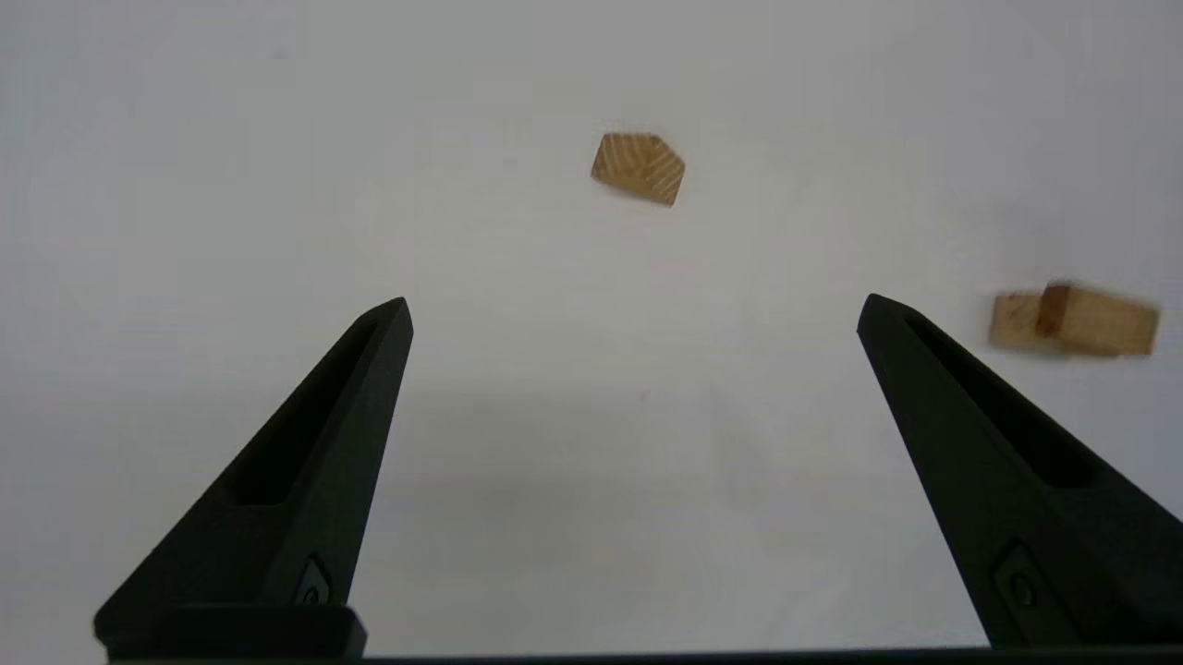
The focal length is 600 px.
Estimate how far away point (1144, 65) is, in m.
0.376
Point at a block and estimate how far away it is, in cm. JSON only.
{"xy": [639, 164], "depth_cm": 31.2}
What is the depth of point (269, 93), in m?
0.291
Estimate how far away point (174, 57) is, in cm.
28.3
